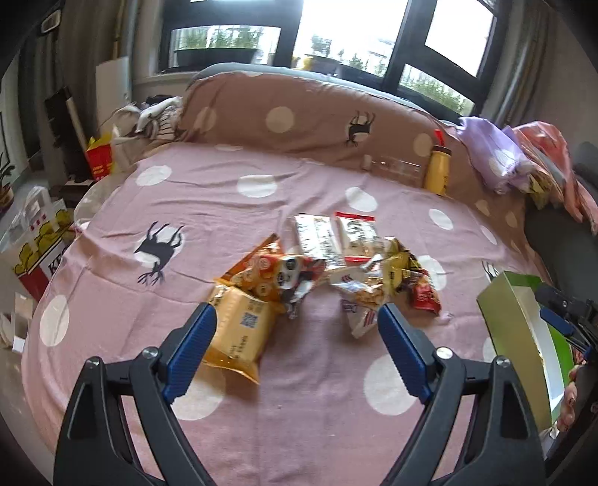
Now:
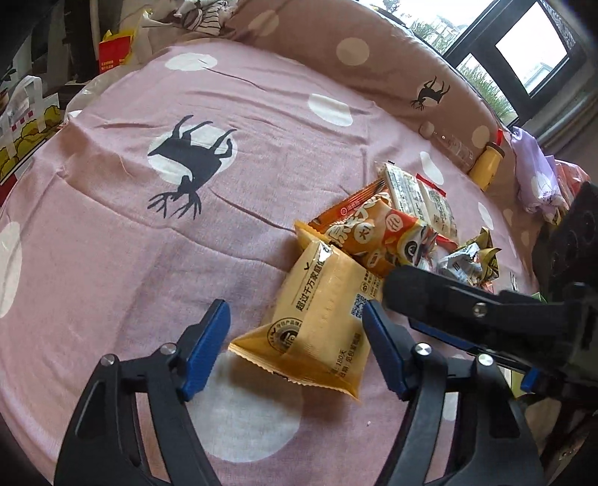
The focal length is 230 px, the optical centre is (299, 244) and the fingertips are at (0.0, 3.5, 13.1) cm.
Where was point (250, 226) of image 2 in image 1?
[192, 285]
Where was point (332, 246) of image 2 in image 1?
[231, 287]
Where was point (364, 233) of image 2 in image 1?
[248, 275]
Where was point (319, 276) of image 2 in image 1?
[219, 304]
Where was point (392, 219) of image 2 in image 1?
[261, 261]
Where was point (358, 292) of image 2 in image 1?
[245, 311]
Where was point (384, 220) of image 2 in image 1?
[257, 263]
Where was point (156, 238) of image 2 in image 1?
[142, 297]
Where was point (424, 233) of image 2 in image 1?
[292, 263]
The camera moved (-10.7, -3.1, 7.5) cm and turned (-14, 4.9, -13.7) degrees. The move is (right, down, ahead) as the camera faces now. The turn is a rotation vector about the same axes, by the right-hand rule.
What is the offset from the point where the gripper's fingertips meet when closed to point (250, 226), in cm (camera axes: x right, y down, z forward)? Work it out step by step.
Same point in image 1: (192, 285)
Lens distortion: too large to triangulate
Depth: about 14.4 cm
Right of the camera = (x - centre x) * depth / focal length = (250 - 299) * 14.4 / 230 = -3.1 cm
Down from the camera = (y - centre y) * depth / focal length = (226 - 244) * 14.4 / 230 = -1.1 cm
Offset = (right, down, depth) - fingertips = (-3.1, -1.1, 14.4) - (0.0, 3.5, 13.1) = (-3.1, -4.6, 1.3) cm
Would the fingertips close on that exact spot? no
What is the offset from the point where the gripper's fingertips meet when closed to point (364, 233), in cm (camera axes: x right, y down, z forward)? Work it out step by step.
Same point in image 1: (248, 275)
Lens distortion: small
With the camera's turn undone = (248, 275) rotated by (14, -4.9, 13.7) degrees = (227, 203)
Shift in x = 227 - 364 = -137 px
Pixels from centre = 227 - 299 = -72 px
Depth = (focal length * move right - pixels from centre * move ahead) / shift = (230 * (-10.7) - (-72) * 7.5) / (-137) = (-2461 - (-540)) / (-137) = -1921 / (-137) = 14.0 cm
Right of the camera = (x - centre x) * depth / focal length = (364 - 299) * 14.0 / 230 = 4.0 cm
Down from the camera = (y - centre y) * depth / focal length = (233 - 244) * 14.0 / 230 = -0.7 cm
Offset = (right, down, depth) - fingertips = (4.0, -0.7, 14.0) - (0.0, 3.5, 13.1) = (4.0, -4.2, 0.9) cm
Would the fingertips close on that exact spot? no
